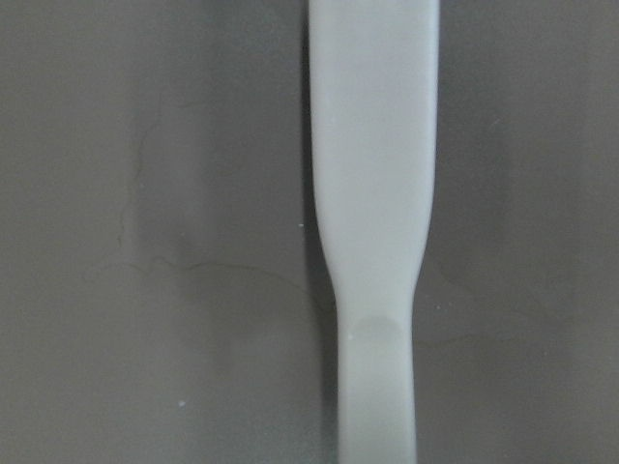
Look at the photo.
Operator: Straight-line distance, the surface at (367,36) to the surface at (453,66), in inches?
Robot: roughly 2 inches
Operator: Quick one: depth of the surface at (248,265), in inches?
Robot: roughly 8 inches
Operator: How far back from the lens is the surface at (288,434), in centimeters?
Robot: roughly 21 centimeters
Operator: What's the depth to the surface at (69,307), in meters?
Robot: roughly 0.20 meters
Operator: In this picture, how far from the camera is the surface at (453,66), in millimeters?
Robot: roughly 188 millimeters
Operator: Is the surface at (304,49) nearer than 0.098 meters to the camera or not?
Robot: nope
